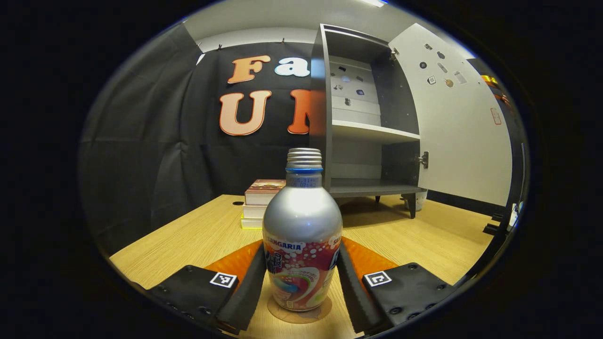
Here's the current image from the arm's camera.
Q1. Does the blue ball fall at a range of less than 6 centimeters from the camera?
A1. I don't see a blue ball.

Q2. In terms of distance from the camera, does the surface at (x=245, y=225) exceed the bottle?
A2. Yes

